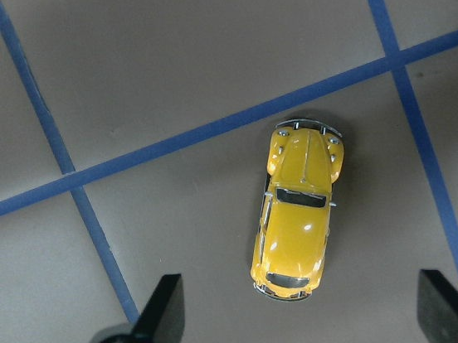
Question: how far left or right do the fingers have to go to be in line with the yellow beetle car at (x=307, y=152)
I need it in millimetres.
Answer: right by 11 millimetres

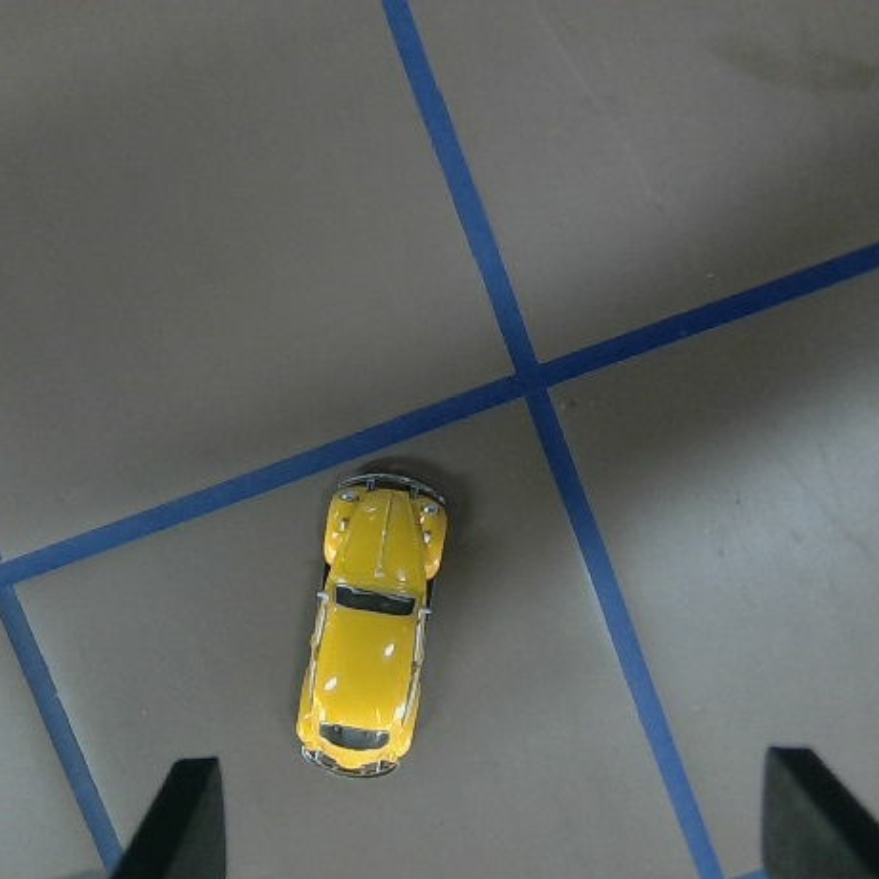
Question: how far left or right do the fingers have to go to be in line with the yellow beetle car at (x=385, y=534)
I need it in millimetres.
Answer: left by 25 millimetres

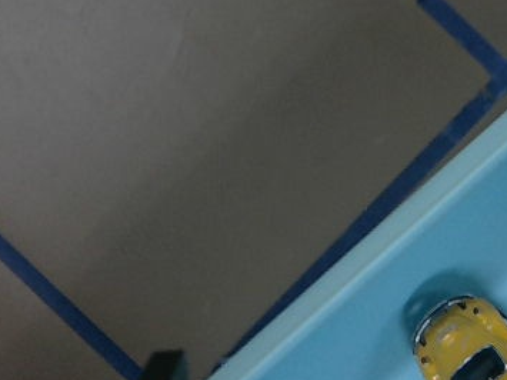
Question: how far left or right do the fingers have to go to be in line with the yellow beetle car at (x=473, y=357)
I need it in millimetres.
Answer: right by 48 millimetres

